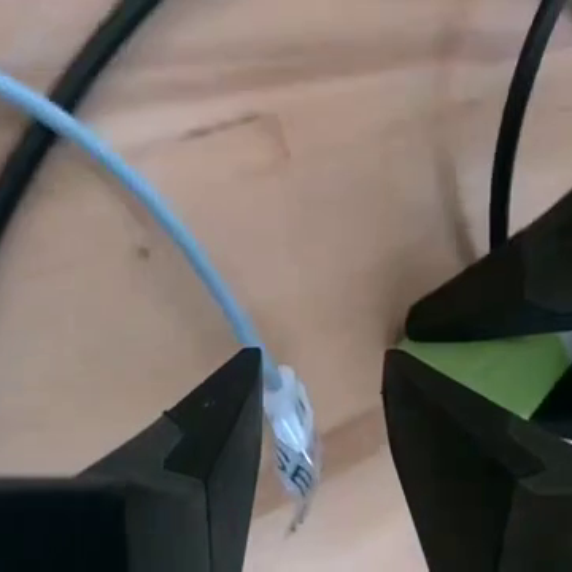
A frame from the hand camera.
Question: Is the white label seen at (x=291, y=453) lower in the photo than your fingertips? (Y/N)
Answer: Y

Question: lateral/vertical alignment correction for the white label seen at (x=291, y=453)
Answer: 0.6 cm left / 3.2 cm down

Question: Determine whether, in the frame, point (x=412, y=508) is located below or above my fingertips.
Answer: below

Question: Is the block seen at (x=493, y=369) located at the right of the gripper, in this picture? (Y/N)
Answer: Y

